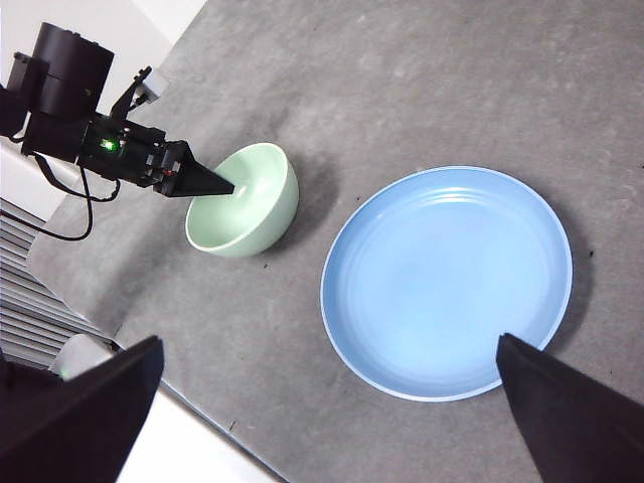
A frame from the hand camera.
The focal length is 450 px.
camera range to the surface at column 151, row 382	11.6 cm
camera range to the surface at column 521, row 173	39.1 cm
camera range to the green bowl near column 247, row 201	52.5 cm
camera range to the blue plate near column 448, row 283	37.0 cm
camera range to the surface at column 613, row 18	41.9 cm
camera range to the surface at column 348, row 238	41.7 cm
camera range to the surface at column 590, row 322	31.5 cm
